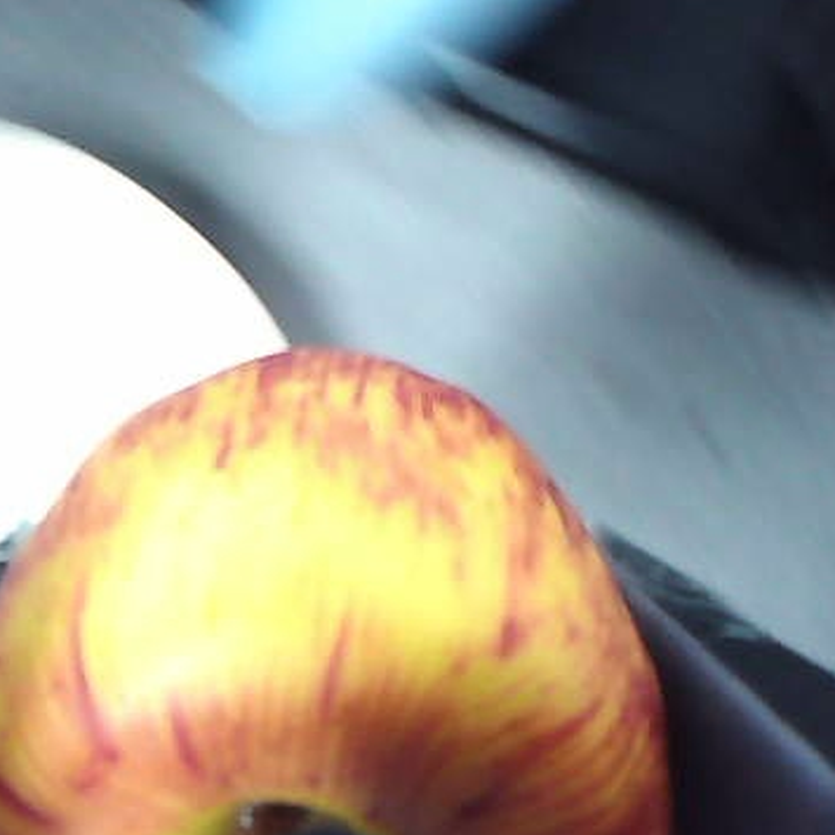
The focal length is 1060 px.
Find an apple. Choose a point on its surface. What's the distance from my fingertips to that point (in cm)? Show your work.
Where the fingertips would meet: at (309, 556), depth ≈ 13.4 cm
Apple: at (309, 600), depth ≈ 8.0 cm
Forward = object depth − fingertip depth = 8.0 − 13.4 = -5.4 cm
Right of the fingertips ≈ 0.0 cm
Down from the fingertips ≈ -0.7 cm
Distance = √(forward² + right² + down²) = √((-5.4)² + 0.0² + (-0.7)²) = 5.4 cm
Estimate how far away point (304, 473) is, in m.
0.086
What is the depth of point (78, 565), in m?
0.086
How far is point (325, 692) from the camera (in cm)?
7.8
